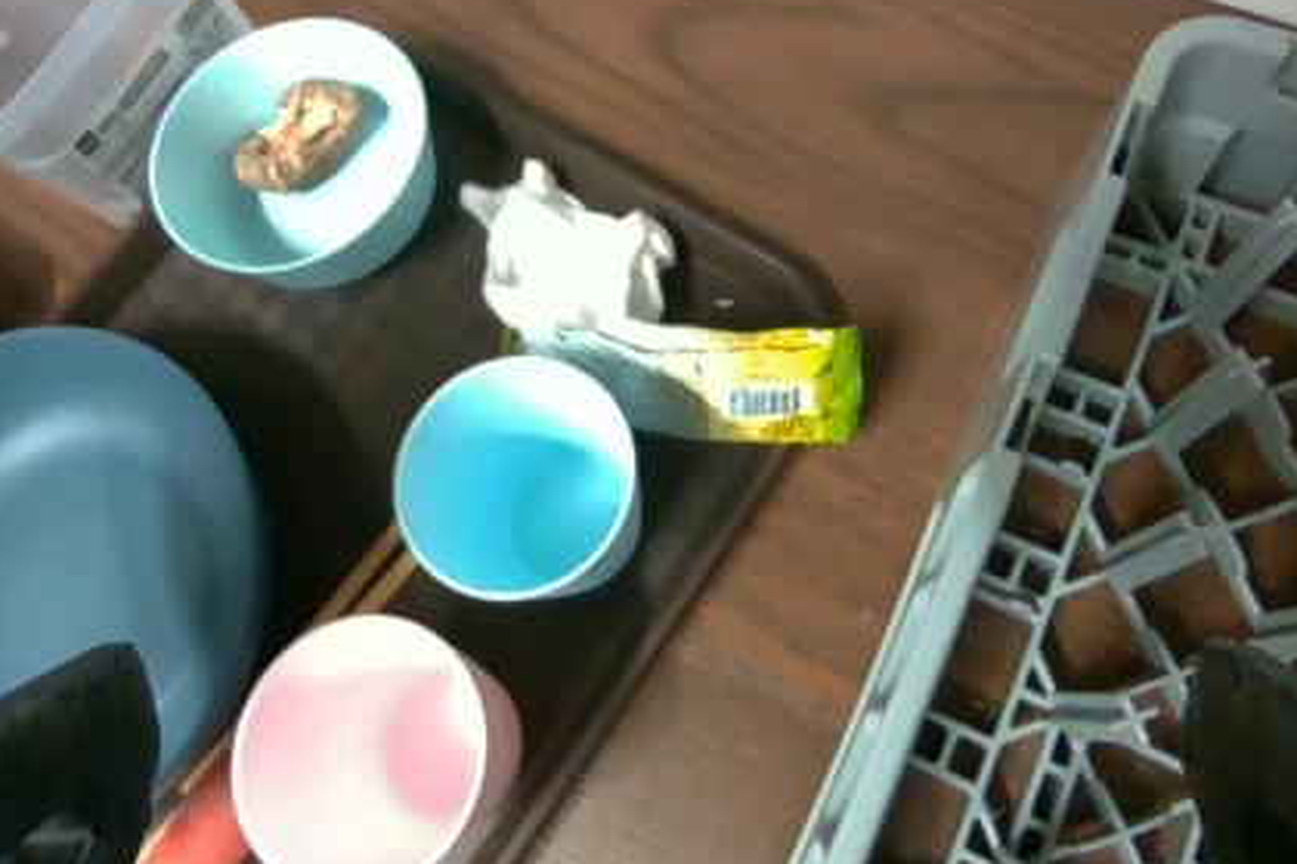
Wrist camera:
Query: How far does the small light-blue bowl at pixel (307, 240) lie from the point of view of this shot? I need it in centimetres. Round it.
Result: 45 cm
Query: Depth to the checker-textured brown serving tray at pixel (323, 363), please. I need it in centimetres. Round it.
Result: 43 cm
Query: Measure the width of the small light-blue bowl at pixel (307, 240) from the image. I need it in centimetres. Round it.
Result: 12 cm
